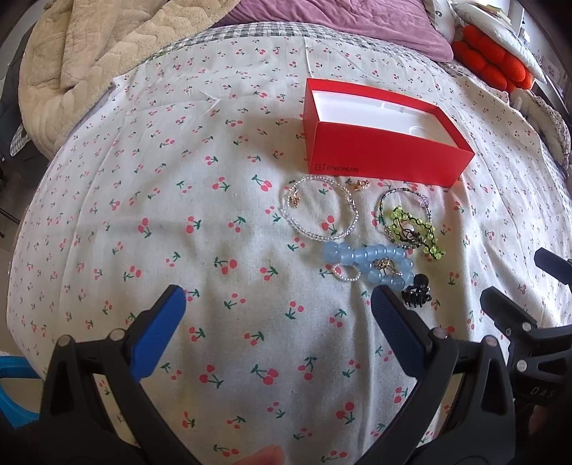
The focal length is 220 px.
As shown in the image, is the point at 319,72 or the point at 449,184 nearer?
the point at 449,184

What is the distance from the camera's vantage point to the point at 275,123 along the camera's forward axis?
23.5 centimetres

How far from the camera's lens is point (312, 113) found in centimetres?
17.5

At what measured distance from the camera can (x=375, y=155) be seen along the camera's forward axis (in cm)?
17.5

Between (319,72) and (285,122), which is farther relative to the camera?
(319,72)

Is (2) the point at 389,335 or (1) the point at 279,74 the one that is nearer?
(2) the point at 389,335

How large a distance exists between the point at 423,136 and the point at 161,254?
0.937 feet

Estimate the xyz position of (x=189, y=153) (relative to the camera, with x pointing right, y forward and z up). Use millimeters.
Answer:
(-88, 202, 73)

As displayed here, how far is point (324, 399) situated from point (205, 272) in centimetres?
12.5

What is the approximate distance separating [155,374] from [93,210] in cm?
18.6

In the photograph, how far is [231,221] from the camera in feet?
0.560

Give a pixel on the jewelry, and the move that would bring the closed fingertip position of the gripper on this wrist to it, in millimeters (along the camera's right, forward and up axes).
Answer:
(379, 251), offset (83, 33, 14)

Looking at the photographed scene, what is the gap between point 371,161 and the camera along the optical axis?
0.181 meters

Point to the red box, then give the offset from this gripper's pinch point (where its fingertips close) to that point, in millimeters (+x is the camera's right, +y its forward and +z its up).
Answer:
(383, 157), offset (97, 46, 96)

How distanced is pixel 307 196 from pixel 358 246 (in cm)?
6.1

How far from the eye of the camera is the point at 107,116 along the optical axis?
11.29 inches

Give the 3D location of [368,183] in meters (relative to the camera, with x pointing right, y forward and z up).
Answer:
(0.088, 0.195, 0.040)

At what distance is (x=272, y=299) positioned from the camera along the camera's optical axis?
14.5 cm

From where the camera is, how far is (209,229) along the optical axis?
0.167m
